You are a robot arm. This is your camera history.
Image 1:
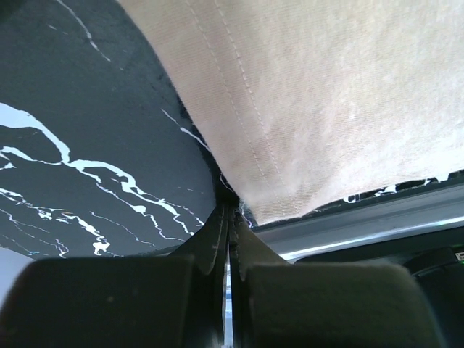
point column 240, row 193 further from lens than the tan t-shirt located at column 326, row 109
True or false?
true

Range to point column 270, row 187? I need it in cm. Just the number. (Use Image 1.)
13.1

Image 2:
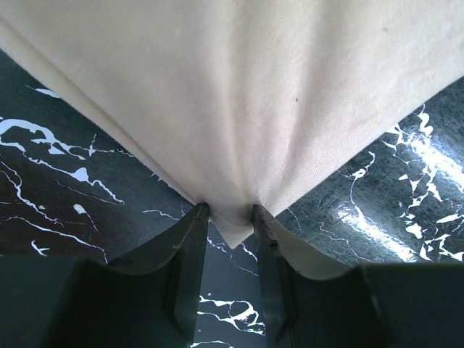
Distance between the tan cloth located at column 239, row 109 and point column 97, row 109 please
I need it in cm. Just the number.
6.2

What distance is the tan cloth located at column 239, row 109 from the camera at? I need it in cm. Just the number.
12.4

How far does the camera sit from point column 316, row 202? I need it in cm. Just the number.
15.4

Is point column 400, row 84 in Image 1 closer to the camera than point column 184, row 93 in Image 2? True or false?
true

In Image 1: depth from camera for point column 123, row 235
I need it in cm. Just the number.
17.2

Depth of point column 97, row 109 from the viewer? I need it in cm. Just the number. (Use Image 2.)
12.2

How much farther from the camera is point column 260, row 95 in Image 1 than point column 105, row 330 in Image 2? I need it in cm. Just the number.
5.0

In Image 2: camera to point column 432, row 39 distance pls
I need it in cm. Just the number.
11.4

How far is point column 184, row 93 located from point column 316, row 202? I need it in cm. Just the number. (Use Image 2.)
8.9

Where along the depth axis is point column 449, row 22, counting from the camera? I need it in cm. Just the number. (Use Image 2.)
11.1

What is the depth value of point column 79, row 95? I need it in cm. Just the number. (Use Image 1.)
9.6

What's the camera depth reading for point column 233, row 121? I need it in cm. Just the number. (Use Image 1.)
10.3

